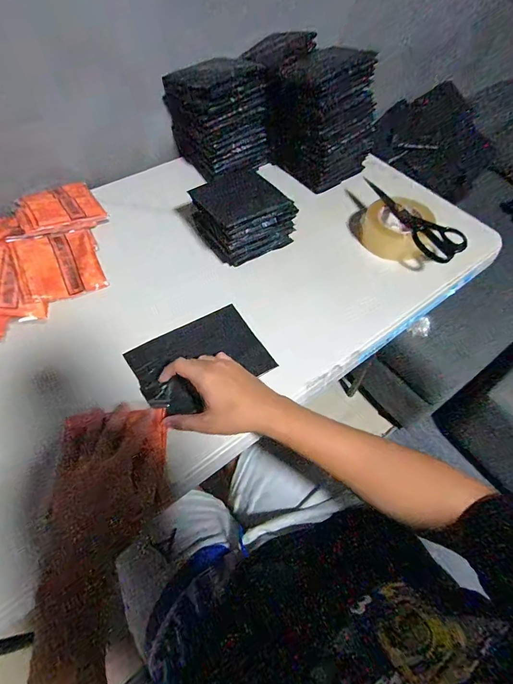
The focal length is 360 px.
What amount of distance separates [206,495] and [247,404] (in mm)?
319

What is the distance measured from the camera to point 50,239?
613 millimetres

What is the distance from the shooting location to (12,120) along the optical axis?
66.0 centimetres

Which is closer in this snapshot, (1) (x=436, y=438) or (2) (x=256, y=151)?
(2) (x=256, y=151)

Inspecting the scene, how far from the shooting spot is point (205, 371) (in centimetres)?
45.1

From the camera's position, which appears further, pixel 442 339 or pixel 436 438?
pixel 436 438

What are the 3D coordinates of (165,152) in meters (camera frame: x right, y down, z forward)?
(-0.196, -0.409, 0.783)

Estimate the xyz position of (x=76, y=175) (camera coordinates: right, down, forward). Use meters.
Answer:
(-0.370, -0.343, 0.745)

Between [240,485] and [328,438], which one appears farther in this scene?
[240,485]

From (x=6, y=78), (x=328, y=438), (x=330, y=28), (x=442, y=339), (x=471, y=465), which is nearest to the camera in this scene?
(x=328, y=438)

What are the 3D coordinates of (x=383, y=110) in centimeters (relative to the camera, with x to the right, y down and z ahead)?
(27.4, -50.1, 78.3)

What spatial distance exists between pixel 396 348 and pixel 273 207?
672 millimetres

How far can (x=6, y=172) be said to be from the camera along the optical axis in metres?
0.696

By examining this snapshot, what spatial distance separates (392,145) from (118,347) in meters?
0.723

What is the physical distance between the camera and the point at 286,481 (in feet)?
1.983

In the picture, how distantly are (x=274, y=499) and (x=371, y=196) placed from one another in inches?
23.25

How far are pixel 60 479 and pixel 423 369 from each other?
96.2 cm

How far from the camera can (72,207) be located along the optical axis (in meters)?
0.647

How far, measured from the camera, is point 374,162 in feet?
2.641

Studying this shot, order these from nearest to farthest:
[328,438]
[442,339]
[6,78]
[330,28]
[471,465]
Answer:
[328,438]
[6,78]
[330,28]
[442,339]
[471,465]

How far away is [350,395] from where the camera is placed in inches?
51.67

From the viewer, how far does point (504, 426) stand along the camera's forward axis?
105.0 cm

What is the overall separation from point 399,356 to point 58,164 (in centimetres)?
99.1
